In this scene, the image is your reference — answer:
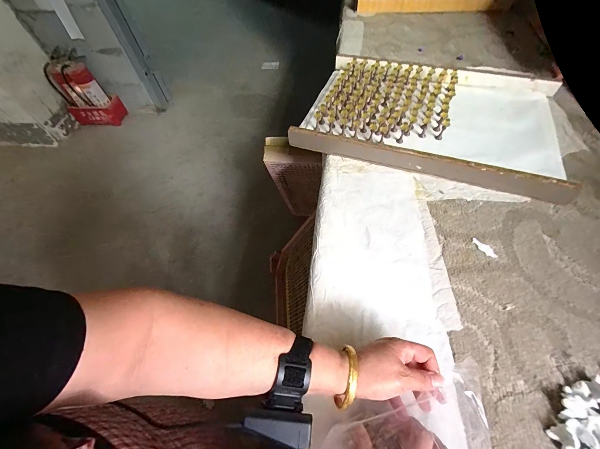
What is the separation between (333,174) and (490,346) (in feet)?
1.404

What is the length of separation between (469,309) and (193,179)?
170.1 centimetres

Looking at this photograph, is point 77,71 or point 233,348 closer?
point 233,348

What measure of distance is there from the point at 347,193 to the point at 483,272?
290 mm

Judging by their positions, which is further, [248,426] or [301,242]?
[301,242]

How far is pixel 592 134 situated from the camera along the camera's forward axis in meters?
0.641

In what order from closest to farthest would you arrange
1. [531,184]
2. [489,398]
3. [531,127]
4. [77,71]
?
[489,398], [531,184], [531,127], [77,71]

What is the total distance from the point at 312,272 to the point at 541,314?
1.207 feet

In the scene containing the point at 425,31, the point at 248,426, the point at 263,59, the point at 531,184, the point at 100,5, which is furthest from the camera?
the point at 263,59

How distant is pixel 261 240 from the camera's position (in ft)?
5.028

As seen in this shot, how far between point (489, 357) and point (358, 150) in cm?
45.6

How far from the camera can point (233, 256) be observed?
1.536 meters

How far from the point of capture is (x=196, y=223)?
1.618m

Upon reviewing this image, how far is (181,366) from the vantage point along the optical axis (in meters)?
0.257

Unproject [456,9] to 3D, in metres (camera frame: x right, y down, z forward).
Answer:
(0.615, -0.845, 1.060)

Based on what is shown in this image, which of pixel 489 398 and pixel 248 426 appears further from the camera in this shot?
pixel 489 398

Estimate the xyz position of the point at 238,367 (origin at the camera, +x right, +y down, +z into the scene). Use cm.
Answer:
(-6.2, 14.4, 27.0)

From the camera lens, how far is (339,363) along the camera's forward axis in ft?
0.995

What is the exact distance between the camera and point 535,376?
1.261 feet

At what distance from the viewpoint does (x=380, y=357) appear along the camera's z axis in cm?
31.0

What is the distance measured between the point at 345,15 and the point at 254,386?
1344 mm

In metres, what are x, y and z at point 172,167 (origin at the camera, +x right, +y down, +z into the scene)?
(-0.864, -0.386, 1.825)

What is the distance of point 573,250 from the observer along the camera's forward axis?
0.484 metres
